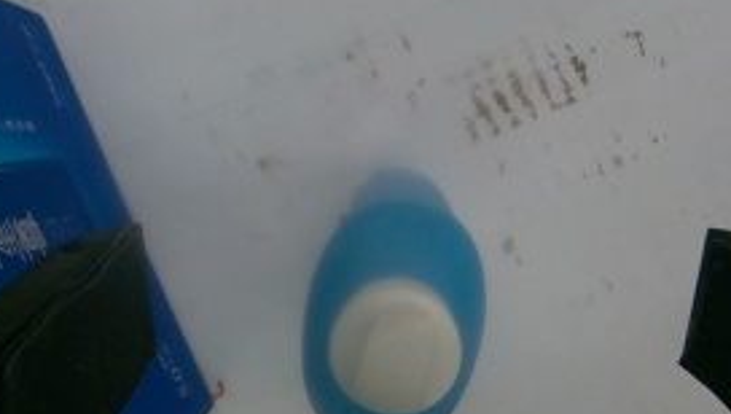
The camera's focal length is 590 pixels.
**Is there a blue bottle in this image? (Y/N)**
Y.

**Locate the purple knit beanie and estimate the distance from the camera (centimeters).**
I can't see the purple knit beanie here.

